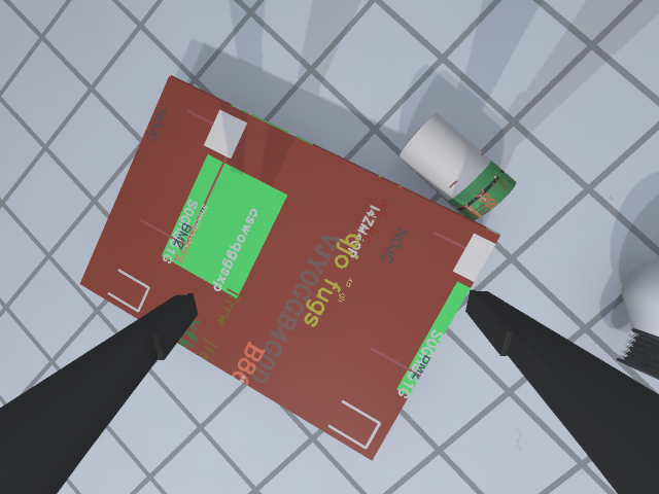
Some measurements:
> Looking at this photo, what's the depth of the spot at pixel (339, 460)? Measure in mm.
I'd say 161 millimetres.
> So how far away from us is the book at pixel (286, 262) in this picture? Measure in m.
Somewhere near 0.139 metres.
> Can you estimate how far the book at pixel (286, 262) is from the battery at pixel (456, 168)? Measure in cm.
roughly 9.3 centimetres
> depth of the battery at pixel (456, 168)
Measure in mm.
The battery at pixel (456, 168) sits about 124 millimetres away.
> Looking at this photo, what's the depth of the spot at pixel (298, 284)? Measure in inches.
Maybe 5.5 inches.
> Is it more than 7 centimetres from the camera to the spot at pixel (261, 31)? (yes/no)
Yes.
